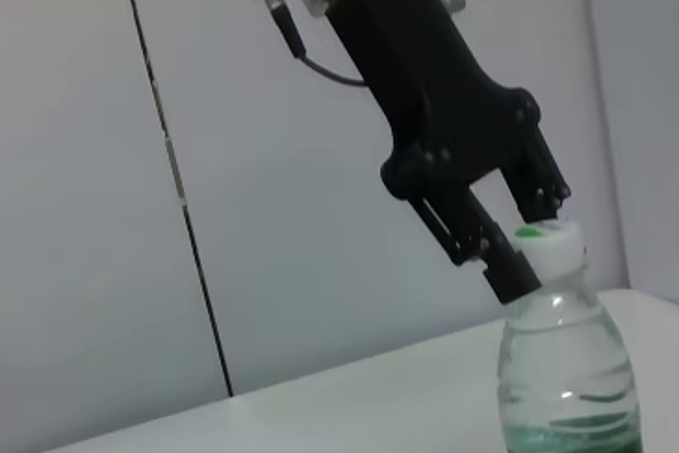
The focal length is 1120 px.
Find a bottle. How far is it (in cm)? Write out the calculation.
Position in the image: (577, 450)
Endpoints: (504, 434), (639, 410)
Apparent size = √((639 − 504)² + (434 − 410)²) = 137 px
True size ≈ 5.9 cm
Depth = focal length × true size / apparent size = 1120 × 5.9 / 137 = 48.2 cm
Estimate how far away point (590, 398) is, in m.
0.477
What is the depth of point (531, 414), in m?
0.488
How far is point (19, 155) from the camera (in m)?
0.847
